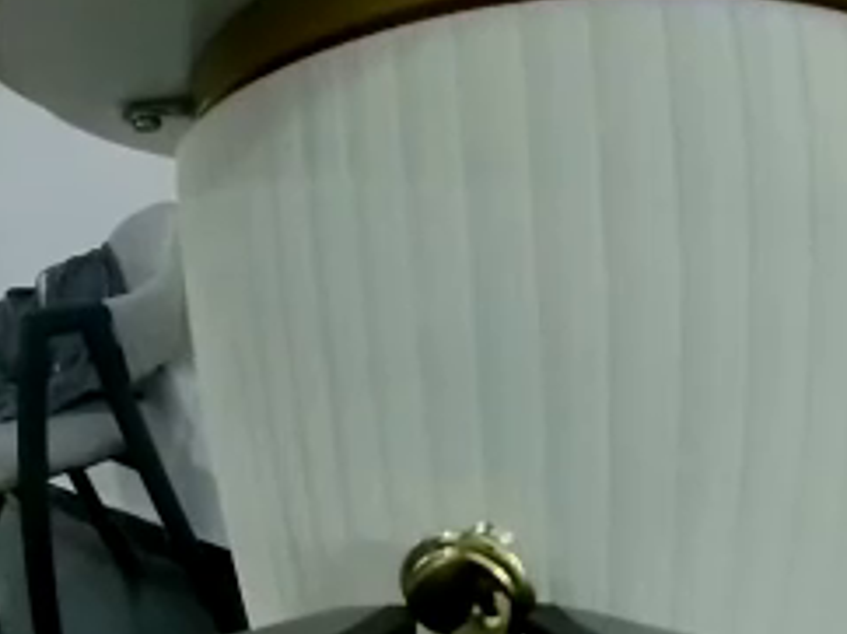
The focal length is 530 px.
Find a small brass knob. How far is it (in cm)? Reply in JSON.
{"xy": [470, 586], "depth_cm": 10.6}
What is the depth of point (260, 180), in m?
0.12
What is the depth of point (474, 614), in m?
0.11
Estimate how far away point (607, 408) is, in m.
0.10
